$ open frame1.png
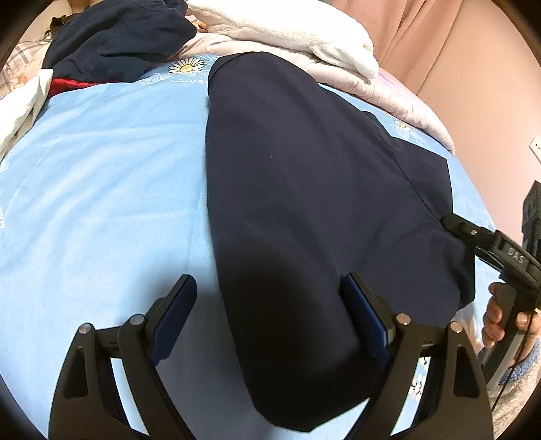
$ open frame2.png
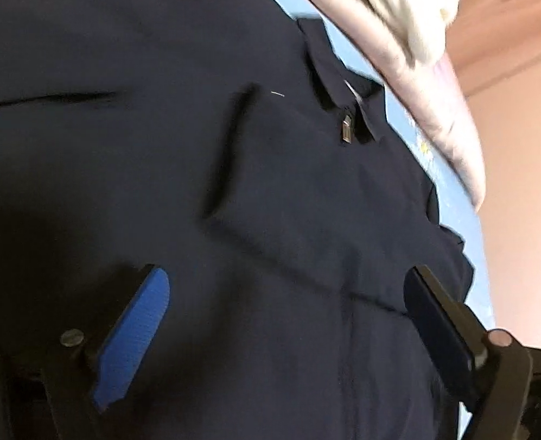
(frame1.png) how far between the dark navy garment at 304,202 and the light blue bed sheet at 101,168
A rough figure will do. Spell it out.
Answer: eight inches
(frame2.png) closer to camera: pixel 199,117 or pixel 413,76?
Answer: pixel 199,117
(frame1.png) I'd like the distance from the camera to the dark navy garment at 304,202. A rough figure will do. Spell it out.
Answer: five inches
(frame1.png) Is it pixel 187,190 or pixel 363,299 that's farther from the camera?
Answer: pixel 187,190
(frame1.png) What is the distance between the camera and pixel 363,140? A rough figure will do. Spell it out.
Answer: seven inches
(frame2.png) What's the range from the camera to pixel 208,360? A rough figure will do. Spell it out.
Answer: six inches
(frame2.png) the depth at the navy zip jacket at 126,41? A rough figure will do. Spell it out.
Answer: six inches
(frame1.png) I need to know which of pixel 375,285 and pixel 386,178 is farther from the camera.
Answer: pixel 386,178
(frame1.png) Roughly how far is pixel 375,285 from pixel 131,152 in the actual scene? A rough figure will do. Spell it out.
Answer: ten inches
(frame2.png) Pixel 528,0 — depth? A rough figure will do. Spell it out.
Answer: thirty inches
